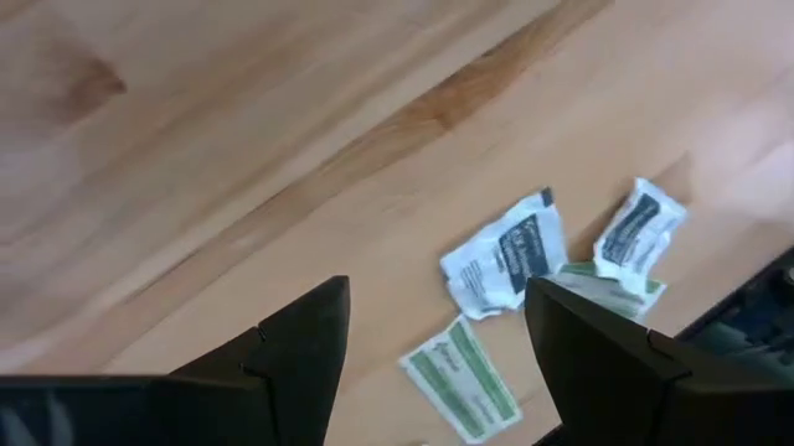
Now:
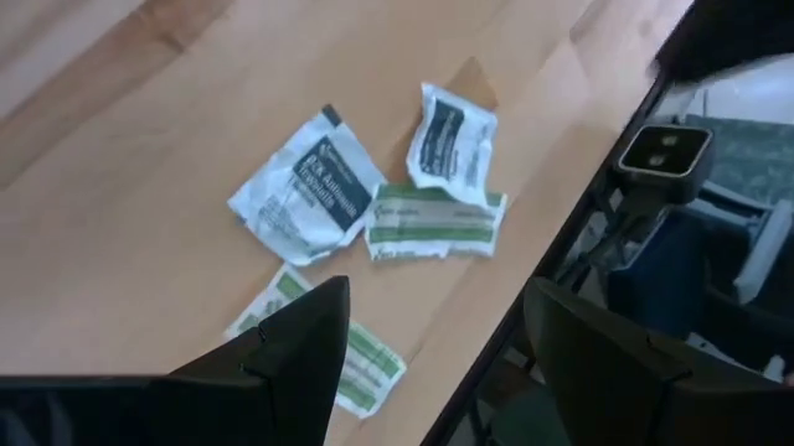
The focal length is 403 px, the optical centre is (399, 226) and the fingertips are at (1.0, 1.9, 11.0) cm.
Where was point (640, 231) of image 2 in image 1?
[792, 355]
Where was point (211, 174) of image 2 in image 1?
[436, 234]
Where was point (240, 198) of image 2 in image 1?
[451, 258]
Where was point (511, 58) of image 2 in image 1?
[725, 157]
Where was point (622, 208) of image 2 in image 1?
[775, 322]
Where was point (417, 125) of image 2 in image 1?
[614, 213]
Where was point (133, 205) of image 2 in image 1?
[371, 251]
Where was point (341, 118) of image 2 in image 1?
[553, 200]
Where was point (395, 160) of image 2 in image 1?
[583, 242]
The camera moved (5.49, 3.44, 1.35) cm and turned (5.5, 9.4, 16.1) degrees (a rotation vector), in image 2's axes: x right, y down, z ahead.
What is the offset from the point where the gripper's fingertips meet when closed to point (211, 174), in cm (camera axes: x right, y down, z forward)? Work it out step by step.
Same point in image 1: (436, 234)
Lens distortion: small
With the camera's turn undone = (436, 234) rotated by (-5.5, -9.4, -16.1) degrees = (377, 271)
Shift in x = 377 - 211 = 166 px
Pixels from centre = 377 - 399 = -22 px
Depth = (focal length × move right - pixels from centre × move ahead) / shift = (403 × 5.49 - (-22) × 1.35) / 166 = (2212.47 - (-29.7)) / 166 = 2242.17 / 166 = 13.5 cm
Right of the camera = (x - centre x) × depth / focal length = (211 - 399) × 13.5 / 403 = -6.3 cm
Down from the camera = (y - centre y) × depth / focal length = (174 - 226) × 13.5 / 403 = -1.7 cm
From the fingertips = (right, down, depth) - fingertips = (-6.3, -1.7, 13.5) - (1.0, 1.9, 11.0) = (-7.3, -3.6, 2.5) cm
Between the fingers? no
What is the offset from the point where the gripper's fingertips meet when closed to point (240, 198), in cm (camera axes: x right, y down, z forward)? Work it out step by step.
Same point in image 1: (451, 258)
Lens distortion: small
With the camera's turn undone = (451, 258) rotated by (-5.5, -9.4, -16.1) degrees = (398, 290)
Shift in x = 398 - 240 = 158 px
Pixels from centre = 398 - 399 = -1 px
Depth = (focal length × move right - pixels from centre × move ahead) / shift = (403 × 5.49 - (-1) × 1.35) / 158 = (2212.47 - (-1.35)) / 158 = 2213.82 / 158 = 14.0 cm
Right of the camera = (x - centre x) × depth / focal length = (240 - 399) × 14.0 / 403 = -5.5 cm
Down from the camera = (y - centre y) × depth / focal length = (198 - 226) × 14.0 / 403 = -1.0 cm
From the fingertips = (right, down, depth) - fingertips = (-5.5, -1.0, 14.0) - (1.0, 1.9, 11.0) = (-6.5, -2.9, 3.0) cm
Between the fingers? no
